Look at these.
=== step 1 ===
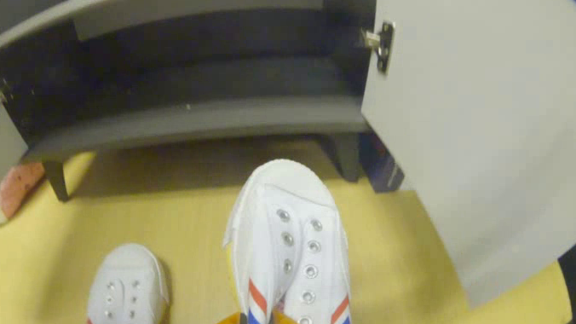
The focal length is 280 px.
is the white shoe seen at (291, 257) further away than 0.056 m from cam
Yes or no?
Yes
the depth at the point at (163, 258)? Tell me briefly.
It's 0.263 m away.
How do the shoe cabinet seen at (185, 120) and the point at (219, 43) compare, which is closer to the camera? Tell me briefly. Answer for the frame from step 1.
I'd say the shoe cabinet seen at (185, 120).
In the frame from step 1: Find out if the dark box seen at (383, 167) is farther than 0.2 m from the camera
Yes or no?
Yes
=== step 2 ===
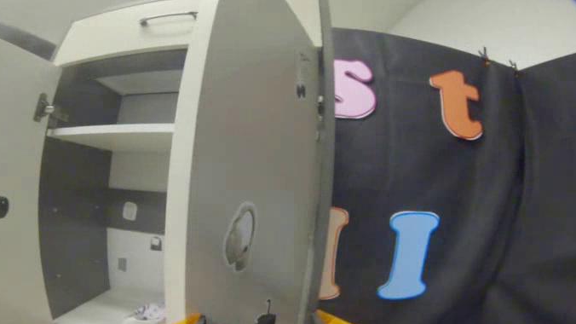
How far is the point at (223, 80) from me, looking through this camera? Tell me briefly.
I'd say 0.162 m.
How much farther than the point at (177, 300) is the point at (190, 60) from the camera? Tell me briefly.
It's 0.028 m farther away.
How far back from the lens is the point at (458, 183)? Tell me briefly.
0.676 m from the camera.
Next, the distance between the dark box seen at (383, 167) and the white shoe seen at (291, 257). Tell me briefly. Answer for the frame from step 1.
Straight line: 0.242 m.
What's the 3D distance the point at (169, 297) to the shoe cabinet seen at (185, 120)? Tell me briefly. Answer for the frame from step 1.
Around 0.221 m, point to point.
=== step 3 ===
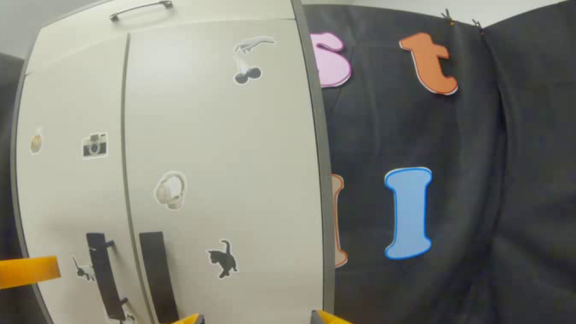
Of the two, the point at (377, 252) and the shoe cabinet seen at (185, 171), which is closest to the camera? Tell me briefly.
Closer: the shoe cabinet seen at (185, 171)
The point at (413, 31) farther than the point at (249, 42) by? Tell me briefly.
I'd say 0.380 m.
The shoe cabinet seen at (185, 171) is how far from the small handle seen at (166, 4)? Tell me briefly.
They're about 0.326 m apart.
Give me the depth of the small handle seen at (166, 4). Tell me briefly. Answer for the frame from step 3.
Its depth is about 0.351 m.
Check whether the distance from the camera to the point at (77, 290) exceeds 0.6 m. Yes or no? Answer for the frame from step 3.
No
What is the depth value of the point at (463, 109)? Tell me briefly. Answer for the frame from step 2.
That's 0.697 m.
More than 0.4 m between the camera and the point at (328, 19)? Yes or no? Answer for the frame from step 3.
Yes
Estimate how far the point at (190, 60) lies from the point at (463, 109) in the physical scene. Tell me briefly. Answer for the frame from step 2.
Straight line: 0.818 m.
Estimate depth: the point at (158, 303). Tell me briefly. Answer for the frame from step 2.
The point at (158, 303) sits about 0.540 m away.
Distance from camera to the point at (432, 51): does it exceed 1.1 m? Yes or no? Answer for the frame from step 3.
No
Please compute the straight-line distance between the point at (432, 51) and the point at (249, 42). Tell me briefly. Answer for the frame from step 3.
It's about 0.669 m.
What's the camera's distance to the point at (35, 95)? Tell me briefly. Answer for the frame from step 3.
Looks like 0.309 m.
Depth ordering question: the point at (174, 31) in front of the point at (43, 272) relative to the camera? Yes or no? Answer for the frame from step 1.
No
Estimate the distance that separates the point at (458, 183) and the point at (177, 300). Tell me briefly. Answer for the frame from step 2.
Around 0.786 m.
